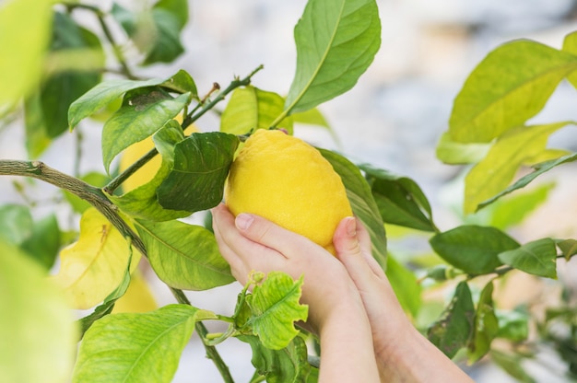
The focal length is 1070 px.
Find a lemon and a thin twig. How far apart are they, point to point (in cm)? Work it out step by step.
Lemon: at (288, 186), depth ≈ 64.4 cm
Thin twig: at (184, 126), depth ≈ 68.3 cm
Gap in the image plane ≈ 7.6 cm
Depth gap = 68.3 - 64.4 = 3.9 cm
Distance = √(gap in the image plane² + depth gap²) = √(7.6² + 3.9²) = 8.5 cm
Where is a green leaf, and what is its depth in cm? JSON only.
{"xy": [68, 77], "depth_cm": 96.5}
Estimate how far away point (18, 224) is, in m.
0.971
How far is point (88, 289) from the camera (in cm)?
72.3
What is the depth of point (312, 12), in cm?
71.2
